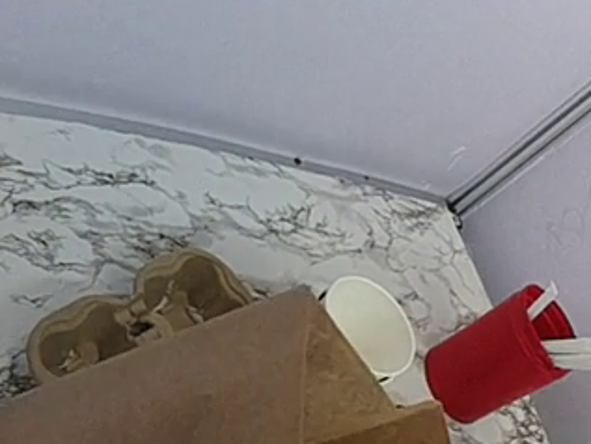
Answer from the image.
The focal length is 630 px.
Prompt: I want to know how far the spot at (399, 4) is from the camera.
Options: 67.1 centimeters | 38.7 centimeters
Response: 67.1 centimeters

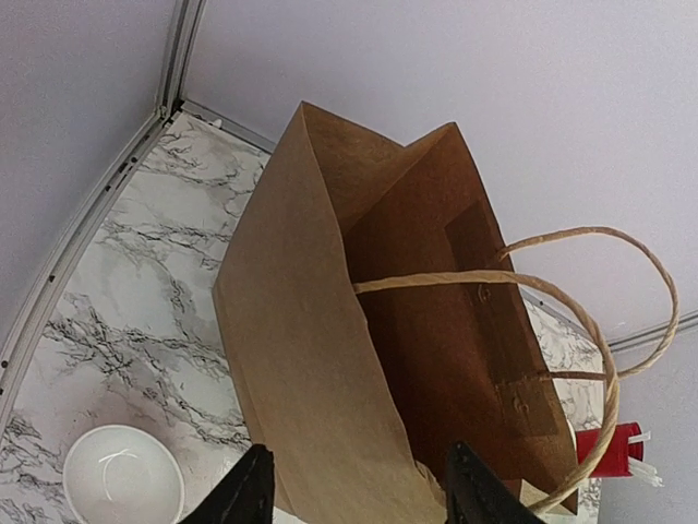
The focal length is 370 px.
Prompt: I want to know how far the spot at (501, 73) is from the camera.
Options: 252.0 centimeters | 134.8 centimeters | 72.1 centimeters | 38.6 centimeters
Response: 38.6 centimeters

